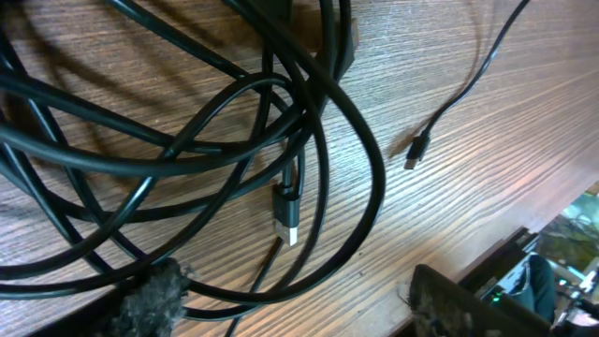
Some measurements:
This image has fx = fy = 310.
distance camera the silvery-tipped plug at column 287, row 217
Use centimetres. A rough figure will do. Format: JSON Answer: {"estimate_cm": 14}
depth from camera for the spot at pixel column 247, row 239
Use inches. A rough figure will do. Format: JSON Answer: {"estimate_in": 6}
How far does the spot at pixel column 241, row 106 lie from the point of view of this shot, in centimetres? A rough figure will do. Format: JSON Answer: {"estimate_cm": 12}
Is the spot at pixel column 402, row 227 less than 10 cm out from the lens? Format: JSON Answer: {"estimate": false}
